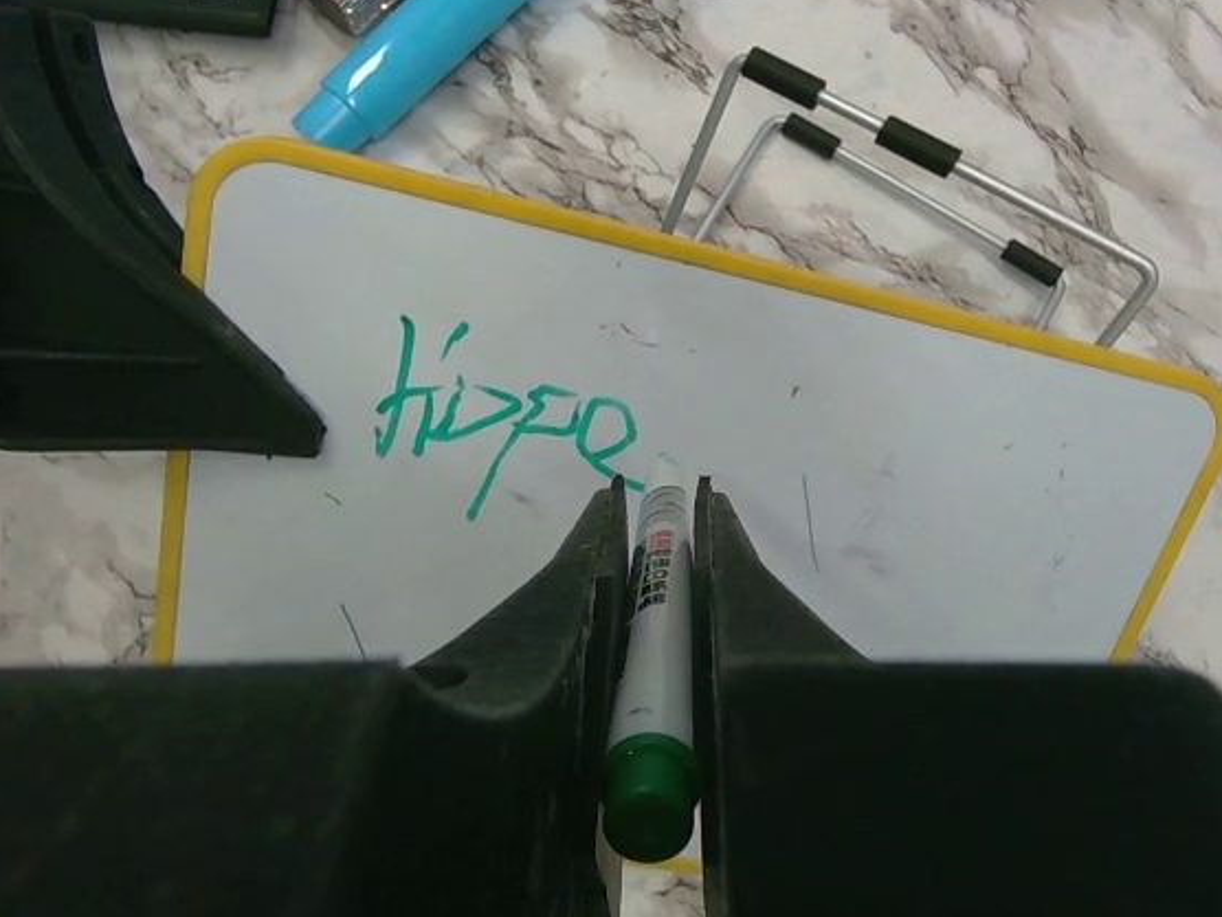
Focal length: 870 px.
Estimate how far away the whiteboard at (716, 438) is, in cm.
25.3
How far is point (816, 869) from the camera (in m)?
0.04
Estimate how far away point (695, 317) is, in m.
0.23
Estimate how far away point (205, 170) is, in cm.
20.9
